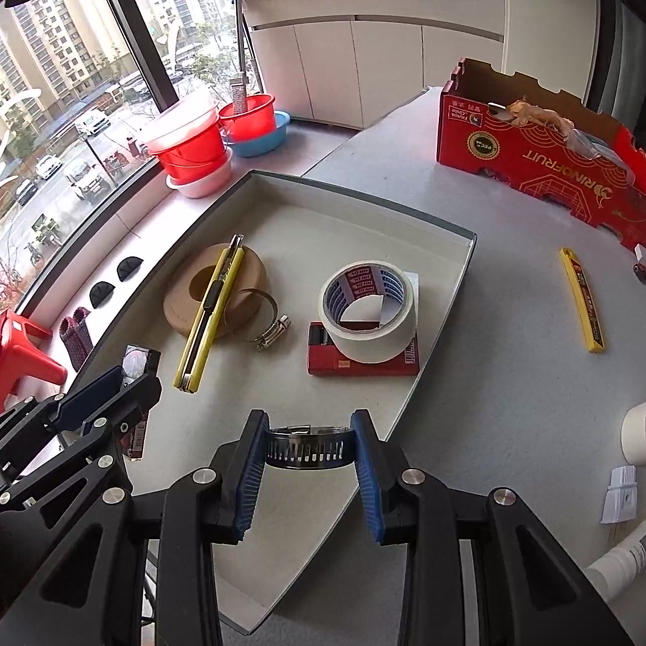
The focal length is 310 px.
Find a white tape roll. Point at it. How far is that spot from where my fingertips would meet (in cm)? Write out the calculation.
Where the fingertips would meet: pixel (312, 424), depth ~ 12.9 cm
White tape roll: pixel (363, 279), depth ~ 17.8 cm
Forward = object depth - fingertip depth = 17.8 - 12.9 = 4.9 cm
Right of the fingertips ~ 3.0 cm
Down from the fingertips ~ -7.3 cm
Total distance = sqrt(forward**2 + right**2 + down**2) = sqrt(4.9**2 + 3.0**2 + (-7.3)**2) = 9.3 cm
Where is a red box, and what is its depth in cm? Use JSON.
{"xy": [531, 158], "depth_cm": 20.1}
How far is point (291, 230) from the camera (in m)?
0.251
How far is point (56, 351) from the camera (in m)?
1.001
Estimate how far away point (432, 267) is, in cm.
21.5
